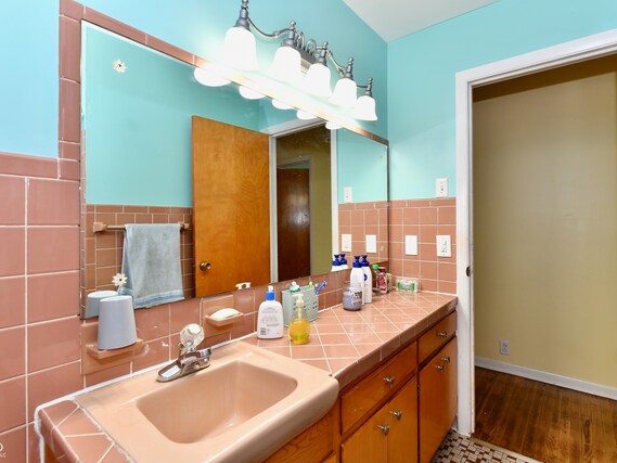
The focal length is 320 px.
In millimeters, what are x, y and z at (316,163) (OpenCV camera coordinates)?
(41, -342, 1589)

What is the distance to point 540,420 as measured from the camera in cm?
191

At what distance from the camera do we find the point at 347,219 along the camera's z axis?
179 centimetres

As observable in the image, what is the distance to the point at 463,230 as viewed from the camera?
5.81 ft

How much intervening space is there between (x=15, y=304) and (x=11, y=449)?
12.1 inches

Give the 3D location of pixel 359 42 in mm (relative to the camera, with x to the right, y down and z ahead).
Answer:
(296, -1085, 1817)

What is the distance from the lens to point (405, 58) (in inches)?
78.9

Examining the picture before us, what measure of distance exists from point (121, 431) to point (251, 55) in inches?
45.1

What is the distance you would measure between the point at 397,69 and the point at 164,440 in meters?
2.19

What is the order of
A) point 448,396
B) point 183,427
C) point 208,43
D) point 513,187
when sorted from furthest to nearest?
1. point 513,187
2. point 448,396
3. point 208,43
4. point 183,427

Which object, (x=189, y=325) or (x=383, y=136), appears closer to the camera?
(x=189, y=325)

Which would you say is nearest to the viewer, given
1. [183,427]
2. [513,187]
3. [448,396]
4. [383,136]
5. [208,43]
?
[183,427]

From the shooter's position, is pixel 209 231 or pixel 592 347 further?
pixel 592 347

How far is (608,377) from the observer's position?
2.10 meters

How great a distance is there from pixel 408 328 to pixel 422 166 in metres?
1.09

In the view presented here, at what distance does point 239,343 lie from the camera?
110cm

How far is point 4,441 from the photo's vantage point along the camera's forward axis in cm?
70

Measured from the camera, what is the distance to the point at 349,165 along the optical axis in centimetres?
179

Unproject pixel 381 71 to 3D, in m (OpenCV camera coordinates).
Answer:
(0.47, -1.02, 2.01)

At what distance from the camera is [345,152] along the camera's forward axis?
1.76m

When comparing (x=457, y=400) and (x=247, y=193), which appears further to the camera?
(x=457, y=400)

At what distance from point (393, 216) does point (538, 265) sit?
1.30 meters

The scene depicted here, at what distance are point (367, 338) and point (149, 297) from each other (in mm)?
720
